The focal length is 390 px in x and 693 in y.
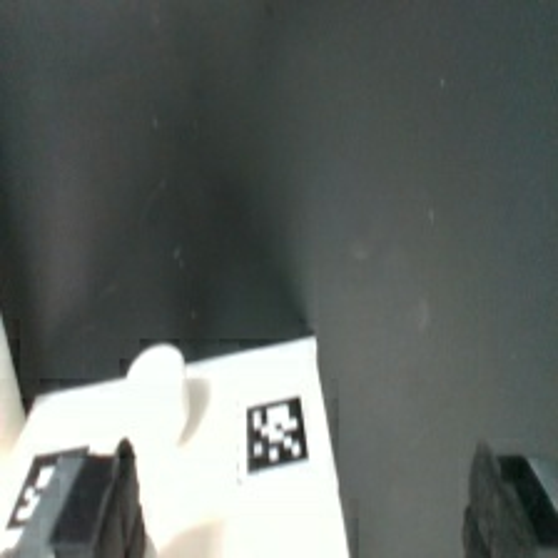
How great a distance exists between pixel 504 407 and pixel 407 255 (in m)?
0.07

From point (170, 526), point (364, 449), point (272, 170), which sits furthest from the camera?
point (364, 449)

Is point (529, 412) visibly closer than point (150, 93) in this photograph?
No

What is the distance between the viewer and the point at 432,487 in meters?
0.18

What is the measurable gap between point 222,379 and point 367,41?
87mm

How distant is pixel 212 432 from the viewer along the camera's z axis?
0.450ft

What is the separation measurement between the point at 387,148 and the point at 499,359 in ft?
0.25

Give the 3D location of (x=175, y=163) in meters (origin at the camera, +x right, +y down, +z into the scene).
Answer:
(-0.038, -0.022, 0.138)

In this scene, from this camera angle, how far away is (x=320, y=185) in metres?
0.15

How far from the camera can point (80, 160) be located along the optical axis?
0.14m

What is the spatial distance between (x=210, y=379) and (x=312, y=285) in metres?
0.04

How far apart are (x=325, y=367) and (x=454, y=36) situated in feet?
0.28

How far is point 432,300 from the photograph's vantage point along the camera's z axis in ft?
0.53

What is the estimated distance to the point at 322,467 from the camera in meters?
0.12

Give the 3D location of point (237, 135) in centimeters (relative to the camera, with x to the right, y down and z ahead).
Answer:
(-1.6, -2.8, 13.8)

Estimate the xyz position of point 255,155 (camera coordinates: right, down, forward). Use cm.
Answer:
(-1.0, -2.4, 14.1)

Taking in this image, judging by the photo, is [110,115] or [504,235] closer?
[110,115]

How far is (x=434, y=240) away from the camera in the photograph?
0.510 feet

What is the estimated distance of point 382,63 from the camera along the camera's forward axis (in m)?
0.14

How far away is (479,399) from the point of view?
0.575 feet

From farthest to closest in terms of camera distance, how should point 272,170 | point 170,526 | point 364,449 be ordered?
point 364,449 → point 272,170 → point 170,526

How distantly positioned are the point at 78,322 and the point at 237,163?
0.227ft
